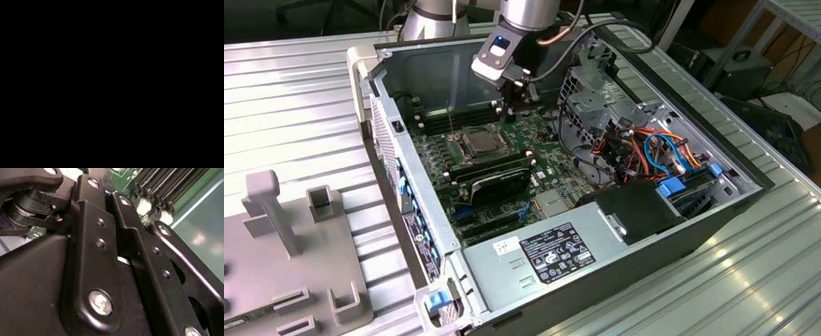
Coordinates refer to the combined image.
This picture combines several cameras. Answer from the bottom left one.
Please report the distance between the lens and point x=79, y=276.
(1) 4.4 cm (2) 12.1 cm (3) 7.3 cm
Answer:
3
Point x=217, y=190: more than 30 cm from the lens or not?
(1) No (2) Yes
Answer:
1
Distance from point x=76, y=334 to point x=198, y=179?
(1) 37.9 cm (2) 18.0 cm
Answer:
2
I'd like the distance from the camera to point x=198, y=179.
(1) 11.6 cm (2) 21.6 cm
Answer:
2
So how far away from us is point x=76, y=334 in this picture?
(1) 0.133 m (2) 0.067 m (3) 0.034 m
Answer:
2
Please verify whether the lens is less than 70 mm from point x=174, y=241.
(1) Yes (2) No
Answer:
2
